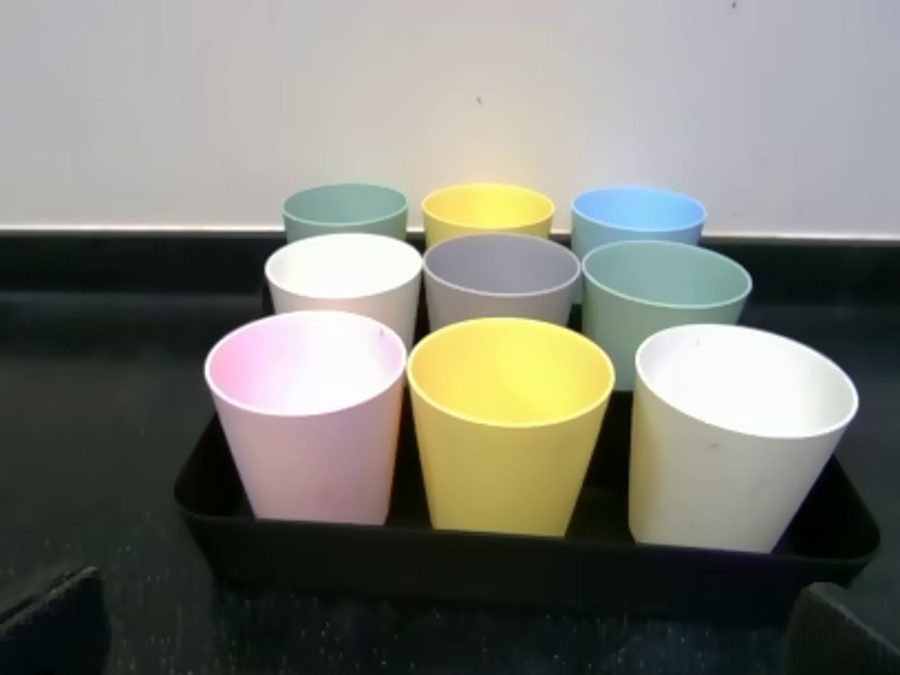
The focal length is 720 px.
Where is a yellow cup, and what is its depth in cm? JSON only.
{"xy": [508, 373], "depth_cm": 31.1}
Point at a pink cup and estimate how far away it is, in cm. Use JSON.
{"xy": [303, 371], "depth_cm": 30.7}
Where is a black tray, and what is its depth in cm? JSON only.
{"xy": [587, 572], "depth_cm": 27.3}
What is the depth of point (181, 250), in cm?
50.0
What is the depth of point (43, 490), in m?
0.350
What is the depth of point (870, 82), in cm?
42.2
